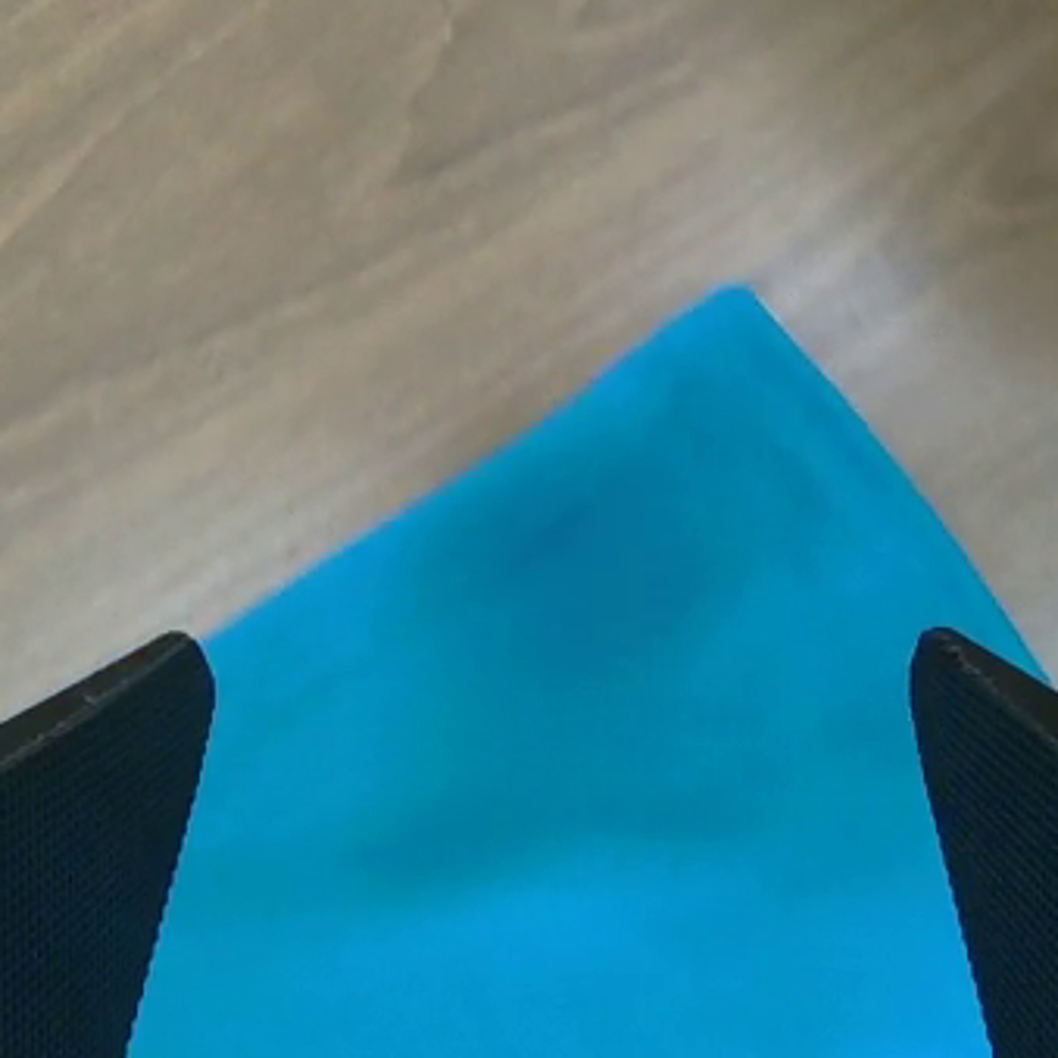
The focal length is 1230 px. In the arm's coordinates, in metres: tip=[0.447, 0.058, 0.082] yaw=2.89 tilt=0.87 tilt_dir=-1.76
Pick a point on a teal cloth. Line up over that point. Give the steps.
Teal cloth: pixel (563, 947)
Where the gripper would land: (594, 614)
Gap right in the picture ≈ -0.007 m
Gap up in the picture ≈ -0.058 m
Picture right, in the arm's axes = (cos(yaw), sin(yaw)) = (cos(2.89), sin(2.89)) = (-0.969, 0.249)
Picture up, in the arm's axes = (-sin(yaw), cos(yaw)) = (-0.249, -0.969)
Move = gap right · picture right + gap up · picture up = -0.007 · (-0.969, 0.249) + (-0.058) · (-0.249, -0.969) = (0.021, 0.054) m
Target = tip + move = (0.447, 0.058) + (0.021, 0.054) = (0.468, 0.112) m
Distance to move = √(0.021² + 0.054²) = 0.058 m
Lined up already (within 0.02 m)? 0.058 ≥ 0.02, so no
